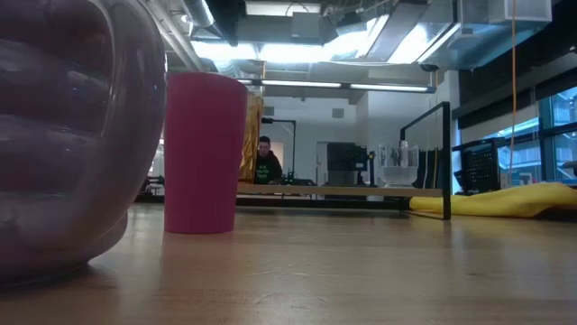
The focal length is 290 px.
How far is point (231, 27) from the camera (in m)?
0.440
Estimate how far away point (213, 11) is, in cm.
43.1
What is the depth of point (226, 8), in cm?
43.2
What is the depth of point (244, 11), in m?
0.523
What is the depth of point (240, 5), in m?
0.474
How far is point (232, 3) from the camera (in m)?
0.429
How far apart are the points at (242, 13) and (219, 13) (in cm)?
12.0
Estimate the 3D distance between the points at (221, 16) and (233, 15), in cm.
1.7
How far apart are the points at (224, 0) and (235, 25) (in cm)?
4.1
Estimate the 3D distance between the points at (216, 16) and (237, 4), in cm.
5.6
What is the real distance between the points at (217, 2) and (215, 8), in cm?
1.1
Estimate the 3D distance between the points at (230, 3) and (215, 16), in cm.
2.9
